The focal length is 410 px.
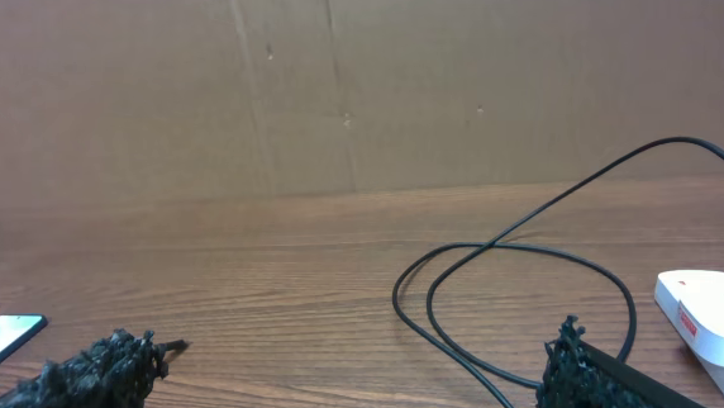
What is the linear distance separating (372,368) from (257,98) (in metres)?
0.454

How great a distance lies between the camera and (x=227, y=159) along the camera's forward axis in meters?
0.682

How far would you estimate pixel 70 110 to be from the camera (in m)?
0.707

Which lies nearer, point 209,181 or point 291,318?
point 291,318

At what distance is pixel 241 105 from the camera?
0.640m

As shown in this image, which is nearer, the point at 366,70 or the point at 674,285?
the point at 674,285

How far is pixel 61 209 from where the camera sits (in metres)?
0.803

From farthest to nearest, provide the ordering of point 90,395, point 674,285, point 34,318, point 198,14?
point 198,14, point 34,318, point 674,285, point 90,395

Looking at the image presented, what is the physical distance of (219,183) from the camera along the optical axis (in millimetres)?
706

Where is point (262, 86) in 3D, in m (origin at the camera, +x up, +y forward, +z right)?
(0.178, 0.620, -0.151)

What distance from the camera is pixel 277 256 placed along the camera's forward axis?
509mm

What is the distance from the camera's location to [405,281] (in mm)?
424

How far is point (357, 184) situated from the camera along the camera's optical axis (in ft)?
2.142

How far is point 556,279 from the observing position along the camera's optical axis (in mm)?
393

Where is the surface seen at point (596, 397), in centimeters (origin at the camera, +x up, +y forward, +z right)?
(-3.6, 7.8, 4.4)

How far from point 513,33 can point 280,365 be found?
46.9 cm

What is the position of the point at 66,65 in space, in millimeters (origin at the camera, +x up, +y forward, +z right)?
(233, 672, -497)

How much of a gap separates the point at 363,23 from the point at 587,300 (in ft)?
1.402

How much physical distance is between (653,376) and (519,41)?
1.316ft

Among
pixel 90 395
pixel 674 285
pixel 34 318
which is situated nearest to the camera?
pixel 90 395

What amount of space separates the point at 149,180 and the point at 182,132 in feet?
0.414

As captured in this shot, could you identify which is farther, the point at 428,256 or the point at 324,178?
the point at 324,178

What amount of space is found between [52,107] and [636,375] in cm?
89.8
